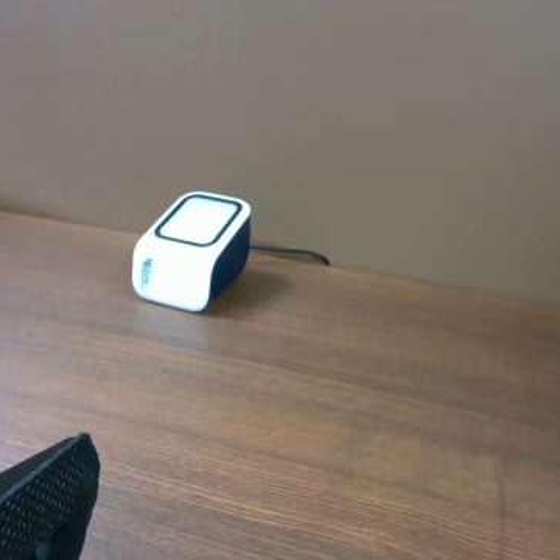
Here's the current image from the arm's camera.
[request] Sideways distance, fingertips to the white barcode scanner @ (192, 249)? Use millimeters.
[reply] I'd say 149 mm to the left.
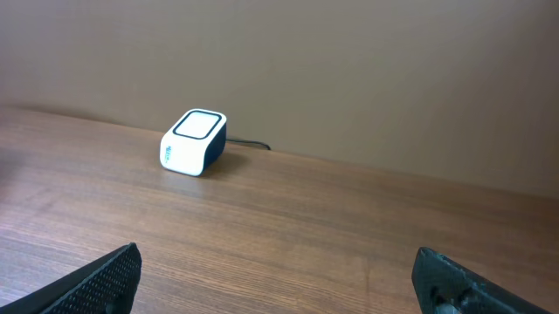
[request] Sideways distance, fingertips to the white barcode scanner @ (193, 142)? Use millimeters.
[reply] I'd say 149 mm to the left.
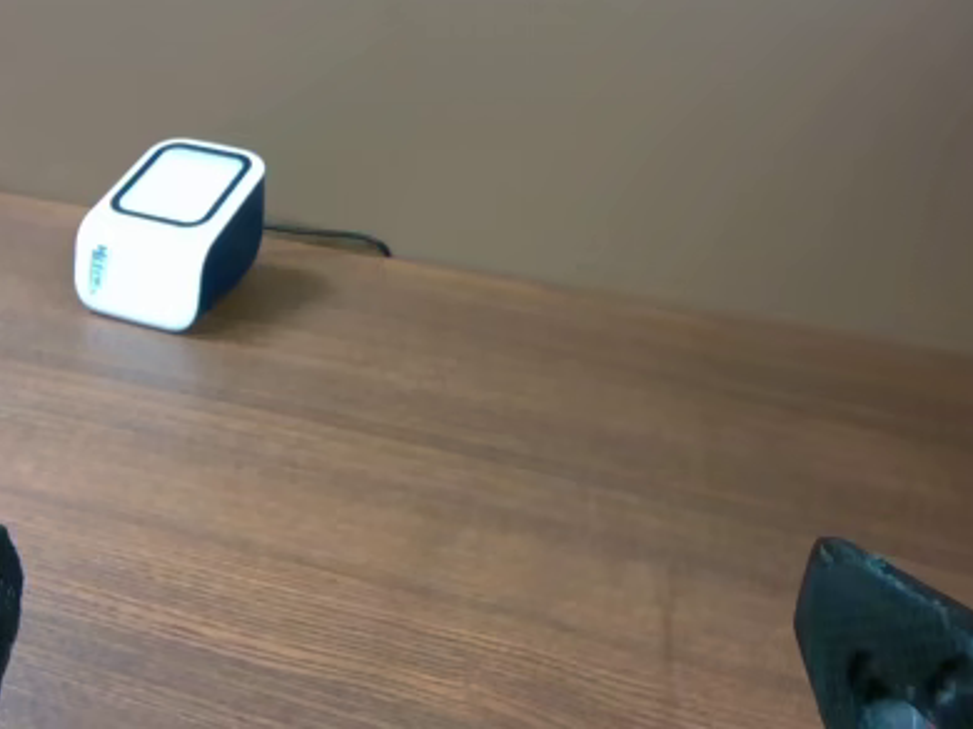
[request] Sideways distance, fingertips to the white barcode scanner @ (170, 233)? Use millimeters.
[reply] I'd say 149 mm to the left.
